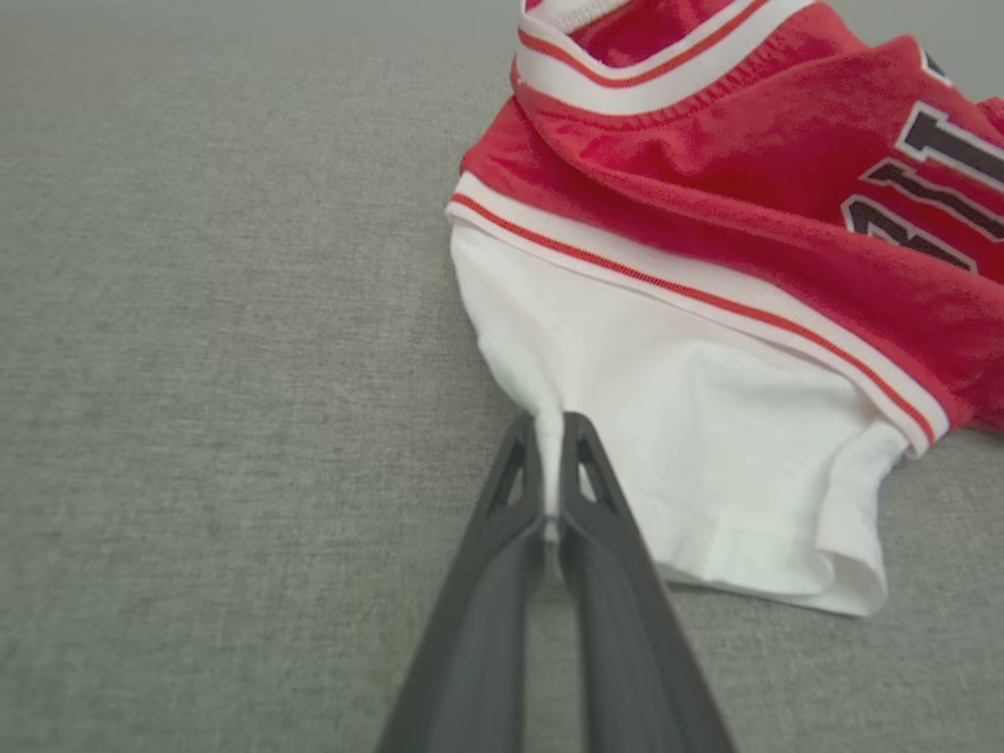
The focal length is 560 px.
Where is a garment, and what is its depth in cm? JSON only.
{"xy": [744, 180], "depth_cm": 16.5}
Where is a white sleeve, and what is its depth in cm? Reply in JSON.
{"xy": [754, 450], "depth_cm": 14.3}
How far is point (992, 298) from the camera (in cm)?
14.8
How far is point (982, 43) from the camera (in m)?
0.671
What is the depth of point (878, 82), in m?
0.147
